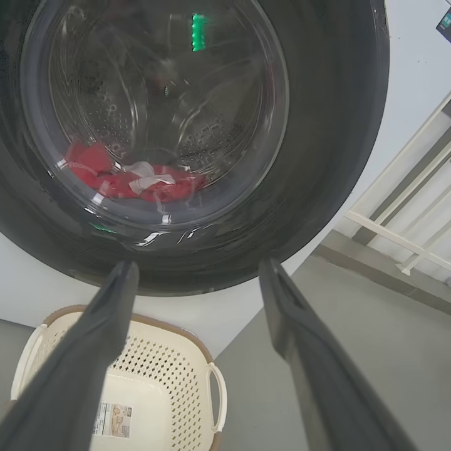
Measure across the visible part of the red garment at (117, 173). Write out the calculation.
Physical size ≈ 18.4 cm
Endpoints: (66, 157), (187, 196)
Size in pixels = √((187 - 66)² + (196 - 157)²) = 127 px
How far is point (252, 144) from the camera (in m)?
0.41
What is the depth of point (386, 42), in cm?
27.4
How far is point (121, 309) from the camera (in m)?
0.08
